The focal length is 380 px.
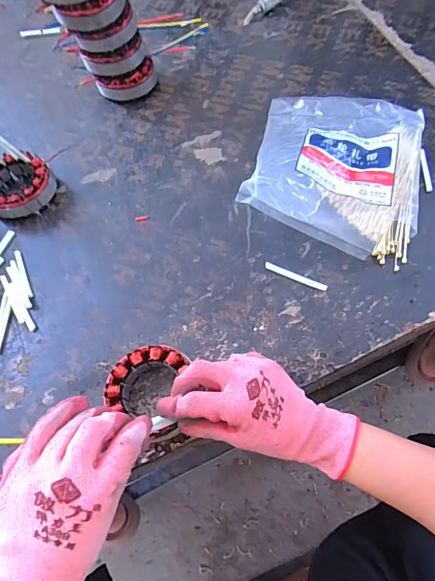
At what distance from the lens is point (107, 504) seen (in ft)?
0.806

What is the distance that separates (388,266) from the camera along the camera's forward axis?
406 millimetres

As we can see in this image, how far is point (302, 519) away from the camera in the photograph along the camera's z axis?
0.772 meters

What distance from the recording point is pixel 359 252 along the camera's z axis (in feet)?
1.304

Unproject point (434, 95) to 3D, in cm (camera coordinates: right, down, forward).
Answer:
(30.6, -27.1, 51.1)

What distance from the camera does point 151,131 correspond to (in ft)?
1.813

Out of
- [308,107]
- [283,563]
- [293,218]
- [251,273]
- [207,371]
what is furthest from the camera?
[283,563]

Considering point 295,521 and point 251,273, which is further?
point 295,521

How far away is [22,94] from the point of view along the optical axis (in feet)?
2.012

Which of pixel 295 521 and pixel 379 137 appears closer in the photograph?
pixel 379 137

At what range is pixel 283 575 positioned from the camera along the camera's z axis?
71.1 cm

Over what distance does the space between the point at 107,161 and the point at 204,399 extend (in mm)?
374

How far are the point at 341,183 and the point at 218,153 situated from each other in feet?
0.573

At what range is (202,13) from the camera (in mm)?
660

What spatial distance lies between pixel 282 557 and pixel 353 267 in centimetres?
68.0

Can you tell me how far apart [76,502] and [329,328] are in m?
0.268

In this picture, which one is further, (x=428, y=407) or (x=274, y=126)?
(x=428, y=407)

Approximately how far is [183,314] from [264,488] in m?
0.599

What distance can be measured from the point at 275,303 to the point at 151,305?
0.138 meters

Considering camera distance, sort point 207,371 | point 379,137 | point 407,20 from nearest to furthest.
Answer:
point 207,371 < point 379,137 < point 407,20

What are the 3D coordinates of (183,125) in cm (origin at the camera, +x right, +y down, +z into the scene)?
(-4.4, -23.0, 55.2)

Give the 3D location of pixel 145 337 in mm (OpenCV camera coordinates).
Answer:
(-74, 51, 410)

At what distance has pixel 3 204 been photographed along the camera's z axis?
480 millimetres
